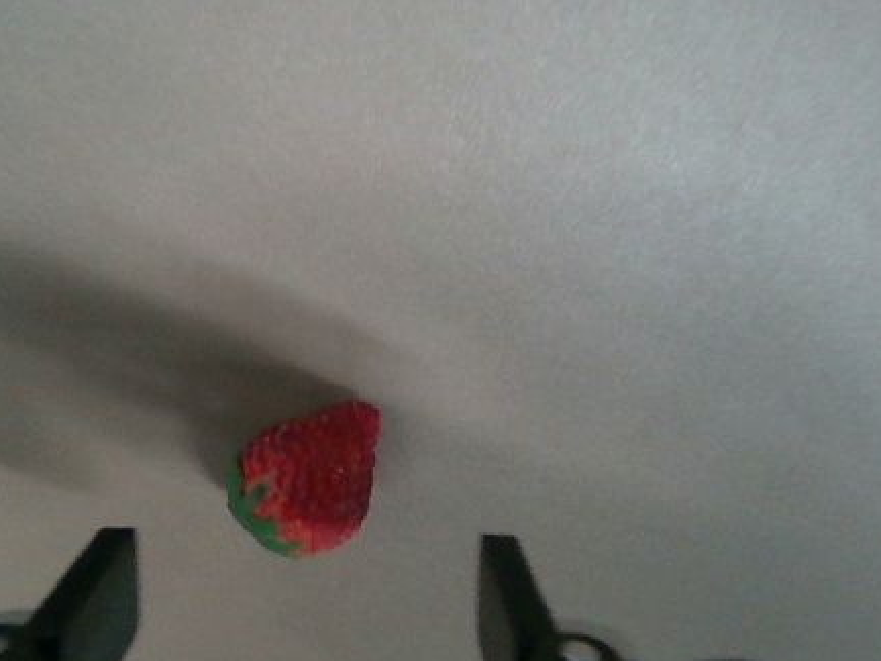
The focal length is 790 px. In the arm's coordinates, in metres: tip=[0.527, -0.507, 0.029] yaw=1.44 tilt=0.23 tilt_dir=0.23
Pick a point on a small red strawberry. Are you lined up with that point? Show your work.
Small red strawberry: pixel (302, 482)
Going straight down, the gripper lands at: (306, 557)
Offset right in the image ≈ 0.001 m
Offset up in the image ≈ 0.017 m
Image right, in the arm's axes = (cos(yaw), sin(yaw)) = (cos(1.44), sin(1.44)) = (0.130, 0.991)
Image up, in the arm's axes = (-sin(yaw), cos(yaw)) = (-0.991, 0.130)
Move = offset right * image right + offset up * image up = 0.001 * (0.130, 0.991) + 0.017 * (-0.991, 0.130) = (-0.017, 0.003) m
New position = tip + move = (0.527, -0.507) + (-0.017, 0.003) = (0.510, -0.504) m
Distance to move = sqrt((-0.017)^2 + 0.003^2) = 0.017 m
Lined up (within 0.02 m)? 0.017 < 0.02, so yes
